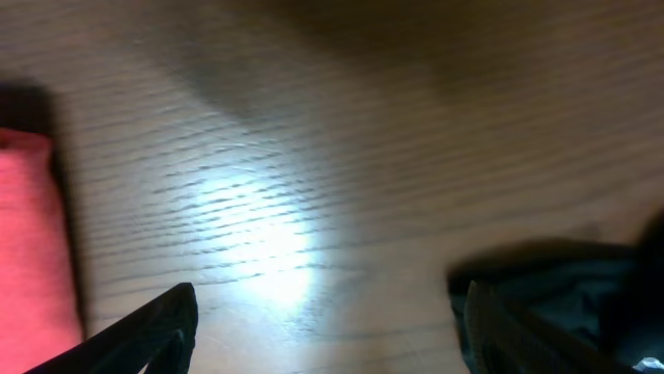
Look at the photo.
point (x=467, y=172)/point (x=418, y=17) farther from lens: point (x=467, y=172)
depth reading for point (x=383, y=305): 19 cm
point (x=227, y=203) → point (x=418, y=17) length: 12 cm
point (x=52, y=177) distance from viewpoint: 14 cm
point (x=227, y=203) camera depth: 16 cm
